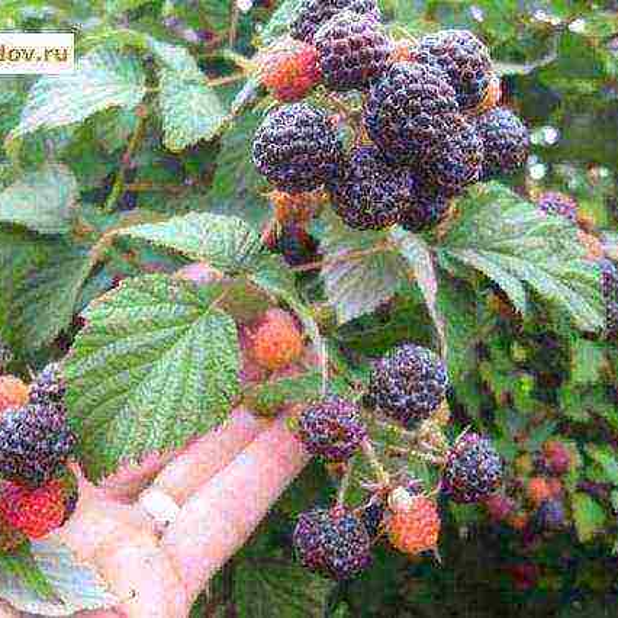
Q: How far back from the lens is the red unripe berry at [32, 508]?
A. 8.7 cm
B. 15.0 cm
C. 25.9 cm
D. 44.7 cm
A: D.
Q: how far away is the ripe black berry at [411, 112] from the camera in this shot
A. 41.3 cm
B. 65.1 cm
A: A.
Q: If I'm looking through this camera, how far away is the spot at [257, 492]?
A. 49.5 cm
B. 24.1 cm
C. 11.8 cm
A: A.
Q: How far back from the lens is the serrated green leaf at [150, 370]?
A. 23.4 cm
B. 44.2 cm
C. 83.4 cm
A: B.
Q: Ranking the spot at [502, 418] and the spot at [115, 308] by distance from the camera, which comes out farther?
A. the spot at [115, 308]
B. the spot at [502, 418]
A: B.
